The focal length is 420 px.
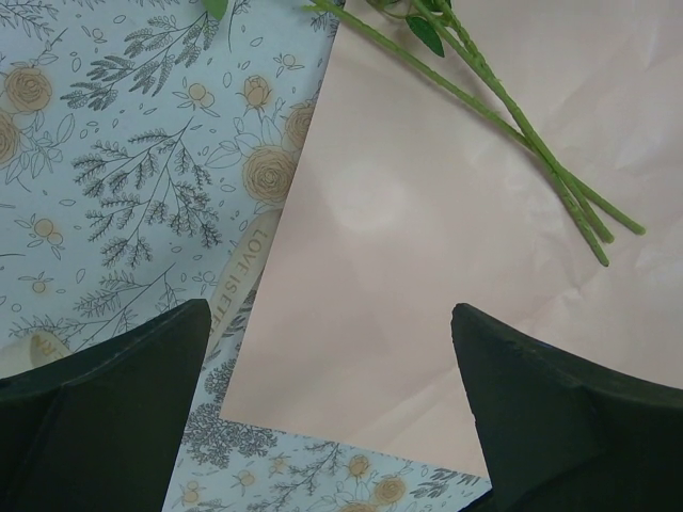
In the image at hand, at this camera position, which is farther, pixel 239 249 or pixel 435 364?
pixel 435 364

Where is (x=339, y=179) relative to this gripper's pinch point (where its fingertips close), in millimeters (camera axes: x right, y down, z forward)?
(6, -75, 147)

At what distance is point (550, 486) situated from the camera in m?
0.082

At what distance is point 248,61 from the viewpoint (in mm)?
273

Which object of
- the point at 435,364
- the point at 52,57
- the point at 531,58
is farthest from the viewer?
the point at 435,364

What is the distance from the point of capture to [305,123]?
0.939 ft

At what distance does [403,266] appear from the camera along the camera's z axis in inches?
12.43

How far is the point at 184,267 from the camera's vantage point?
0.298 meters

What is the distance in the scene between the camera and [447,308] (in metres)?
0.328

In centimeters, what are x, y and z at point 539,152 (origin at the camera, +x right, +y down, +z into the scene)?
(14.9, -7.8, 30.0)

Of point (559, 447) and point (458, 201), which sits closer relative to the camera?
point (559, 447)

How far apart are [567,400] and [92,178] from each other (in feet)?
0.977

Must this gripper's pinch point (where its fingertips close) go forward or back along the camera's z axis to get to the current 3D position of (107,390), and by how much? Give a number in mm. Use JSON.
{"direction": "back", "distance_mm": 67}

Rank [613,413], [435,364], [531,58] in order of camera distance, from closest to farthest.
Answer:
1. [613,413]
2. [531,58]
3. [435,364]

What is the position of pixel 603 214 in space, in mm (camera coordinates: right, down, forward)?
(212, -35, 326)

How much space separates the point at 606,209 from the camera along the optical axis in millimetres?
321

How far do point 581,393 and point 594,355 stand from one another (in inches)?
13.38

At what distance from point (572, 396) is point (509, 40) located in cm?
28.9

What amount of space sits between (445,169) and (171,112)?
7.57 inches

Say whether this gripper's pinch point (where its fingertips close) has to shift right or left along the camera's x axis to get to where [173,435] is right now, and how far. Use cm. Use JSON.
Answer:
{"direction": "left", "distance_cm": 4.4}

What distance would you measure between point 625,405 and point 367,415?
29.9cm

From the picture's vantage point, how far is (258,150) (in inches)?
11.27

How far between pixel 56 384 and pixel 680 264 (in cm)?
43.4

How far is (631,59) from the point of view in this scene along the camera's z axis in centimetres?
30.2

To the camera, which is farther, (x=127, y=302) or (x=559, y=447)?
(x=127, y=302)

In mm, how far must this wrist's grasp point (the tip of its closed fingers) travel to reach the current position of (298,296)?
162

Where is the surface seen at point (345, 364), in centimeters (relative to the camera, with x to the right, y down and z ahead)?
(1.0, 8.2, 32.8)
